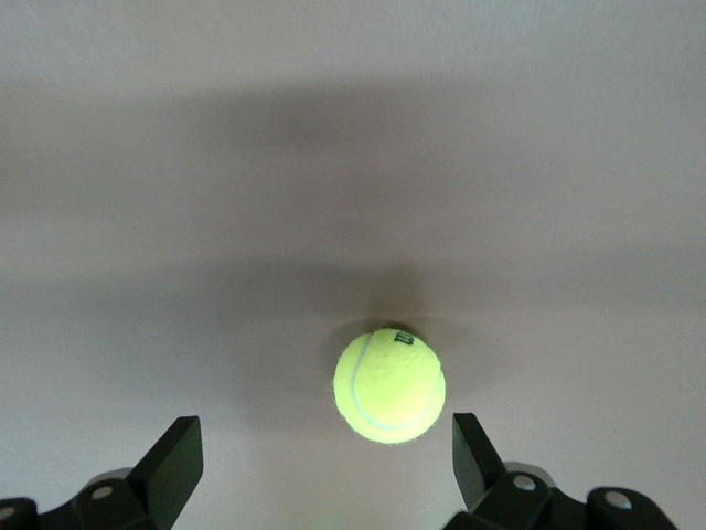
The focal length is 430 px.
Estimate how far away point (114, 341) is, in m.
0.317
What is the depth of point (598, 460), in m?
0.308
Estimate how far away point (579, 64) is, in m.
0.197
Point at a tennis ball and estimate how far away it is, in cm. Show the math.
Position in the image: (388, 380)
Edge pixels: (389, 329), (389, 443)
Apparent span = 443 - 329 = 114 px
Actual span: about 6.4 cm
Distance = focal length * actual span / apparent span = 430 * 6.4 / 114 = 24.1 cm
